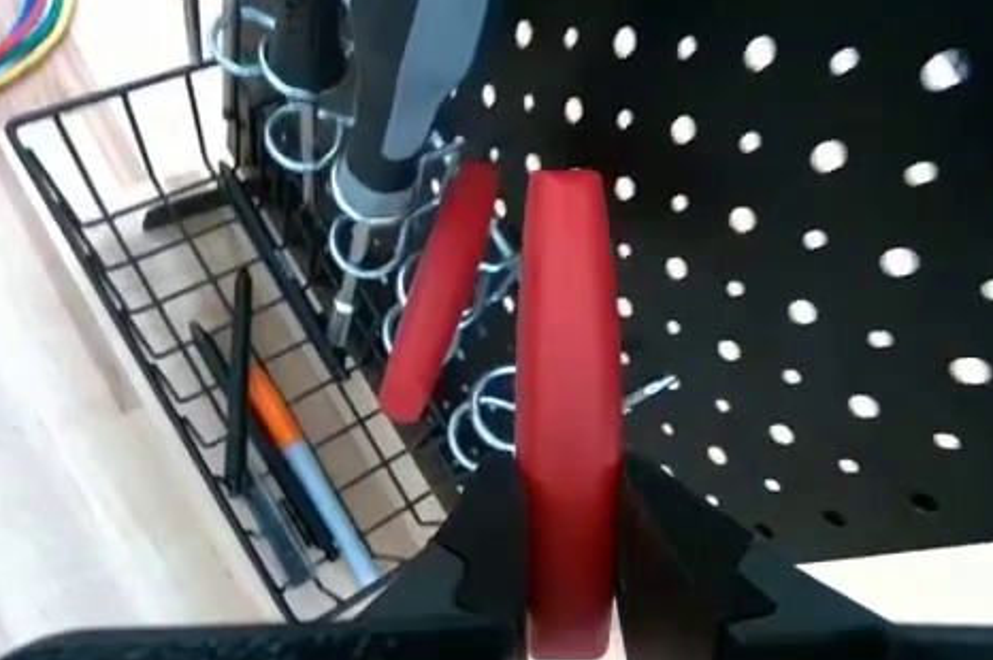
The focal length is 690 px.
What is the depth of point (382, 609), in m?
0.060
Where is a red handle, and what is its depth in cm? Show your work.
Location: (448, 267)
Endpoints: (413, 283), (470, 301)
Apparent size = sqrt((470 - 413)^2 + (301 - 283)^2) = 60 px
True size ≈ 1.4 cm
Depth = focal length * true size / apparent size = 690 * 1.4 / 60 = 16.1 cm
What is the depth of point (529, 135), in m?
0.200
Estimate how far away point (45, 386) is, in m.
0.344
